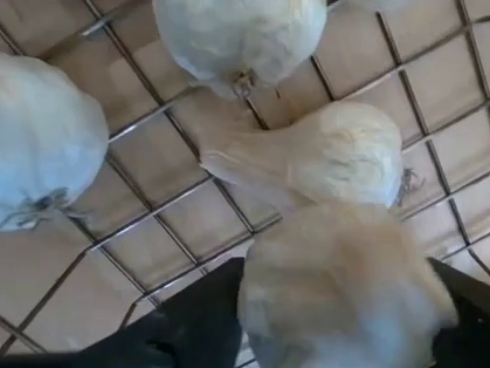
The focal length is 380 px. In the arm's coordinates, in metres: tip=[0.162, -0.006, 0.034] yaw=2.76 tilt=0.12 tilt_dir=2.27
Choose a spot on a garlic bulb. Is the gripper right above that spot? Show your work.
Garlic bulb: pixel (346, 308)
Spot straight below the gripper: (337, 274)
Offset right in the image ≈ -0.003 m
Offset up in the image ≈ 0.006 m, after correcting for the viewing angle (in raw pixels, the point is below the landing spot)
Image right, in the arm's axes = (cos(yaw), sin(yaw)) = (cos(2.76), sin(2.76)) = (-0.928, 0.372)
Image up, in the arm's axes = (-sin(yaw), cos(yaw)) = (-0.372, -0.928)
Move = offset right × image right + offset up × image up = -0.003 × (-0.928, 0.372) + 0.006 × (-0.372, -0.928) = (0.001, -0.007) m
Goal = tip + move = (0.162, -0.006) + (0.001, -0.007) = (0.163, -0.013) m
Distance to move = √(0.001² + (-0.007)²) = 0.007 m
Lined up (within 0.02 m)? 0.007 < 0.02, so yes
